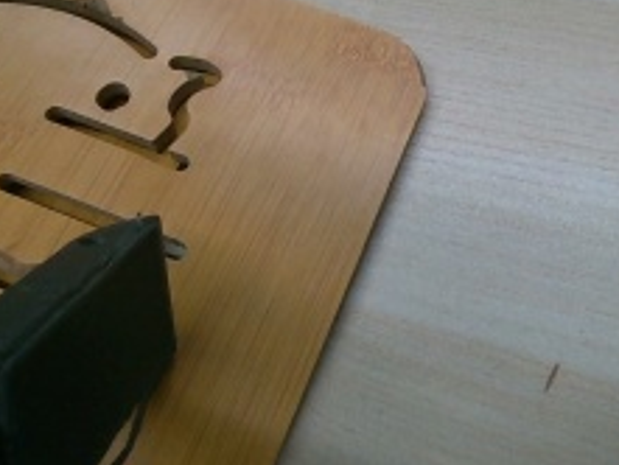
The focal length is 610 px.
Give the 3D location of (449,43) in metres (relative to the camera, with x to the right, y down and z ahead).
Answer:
(0.031, -0.041, 0.128)

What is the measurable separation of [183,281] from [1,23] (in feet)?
0.193

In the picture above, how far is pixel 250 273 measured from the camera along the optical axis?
0.109m

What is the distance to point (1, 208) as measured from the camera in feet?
0.331

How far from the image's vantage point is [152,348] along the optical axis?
0.082m

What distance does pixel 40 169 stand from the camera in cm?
10.3

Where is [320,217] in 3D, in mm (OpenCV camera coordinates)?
(2, -3, 112)

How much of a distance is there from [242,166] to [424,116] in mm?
40

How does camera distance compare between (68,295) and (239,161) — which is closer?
(68,295)

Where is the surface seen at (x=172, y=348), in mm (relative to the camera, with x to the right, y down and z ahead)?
(-18, 16, 88)

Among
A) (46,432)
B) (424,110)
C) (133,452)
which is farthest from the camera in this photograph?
(424,110)

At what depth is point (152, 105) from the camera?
10.7 centimetres

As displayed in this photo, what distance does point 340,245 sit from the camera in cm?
11.0

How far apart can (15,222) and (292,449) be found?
0.055 meters

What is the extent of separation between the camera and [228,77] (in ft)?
0.367

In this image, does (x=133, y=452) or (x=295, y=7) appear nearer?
(x=133, y=452)

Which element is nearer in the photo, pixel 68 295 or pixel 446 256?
pixel 68 295

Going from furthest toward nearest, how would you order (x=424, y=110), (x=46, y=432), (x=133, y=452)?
(x=424, y=110) → (x=133, y=452) → (x=46, y=432)

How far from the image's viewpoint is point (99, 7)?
4.59 inches

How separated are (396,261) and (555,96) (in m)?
0.048

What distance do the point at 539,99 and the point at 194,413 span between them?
8.6 cm

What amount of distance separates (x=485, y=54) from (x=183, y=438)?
93 mm

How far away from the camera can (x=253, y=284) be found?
0.354ft
